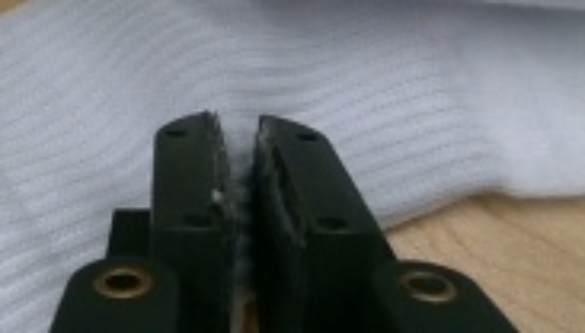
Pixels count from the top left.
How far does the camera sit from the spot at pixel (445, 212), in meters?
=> Roughly 0.106m.
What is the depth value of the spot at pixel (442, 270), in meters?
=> Its depth is about 0.073m.
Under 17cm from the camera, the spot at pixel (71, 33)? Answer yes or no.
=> yes
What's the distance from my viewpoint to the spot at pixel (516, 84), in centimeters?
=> 10.9cm from the camera.
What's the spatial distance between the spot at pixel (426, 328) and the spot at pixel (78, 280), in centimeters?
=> Roughly 3.3cm.
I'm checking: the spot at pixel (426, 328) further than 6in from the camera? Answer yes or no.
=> no
